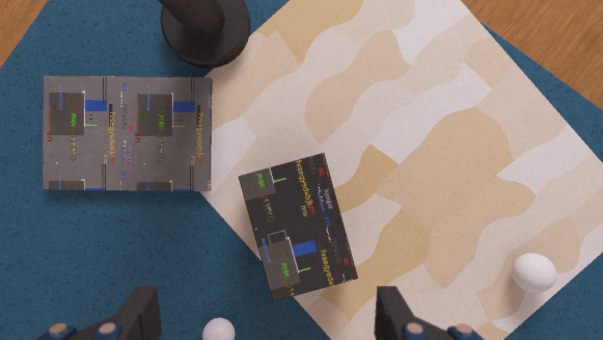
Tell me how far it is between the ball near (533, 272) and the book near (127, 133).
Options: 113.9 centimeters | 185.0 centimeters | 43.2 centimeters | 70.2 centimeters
43.2 centimeters
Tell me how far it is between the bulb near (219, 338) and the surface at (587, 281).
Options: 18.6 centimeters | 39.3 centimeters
39.3 centimeters
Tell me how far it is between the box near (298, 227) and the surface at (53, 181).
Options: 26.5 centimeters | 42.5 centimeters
26.5 centimeters
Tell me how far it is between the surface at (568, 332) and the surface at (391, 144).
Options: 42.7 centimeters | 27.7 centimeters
27.7 centimeters
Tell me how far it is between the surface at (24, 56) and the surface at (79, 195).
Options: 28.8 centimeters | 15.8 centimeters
15.8 centimeters
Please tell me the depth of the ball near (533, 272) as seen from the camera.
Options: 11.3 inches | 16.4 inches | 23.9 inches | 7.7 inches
16.4 inches
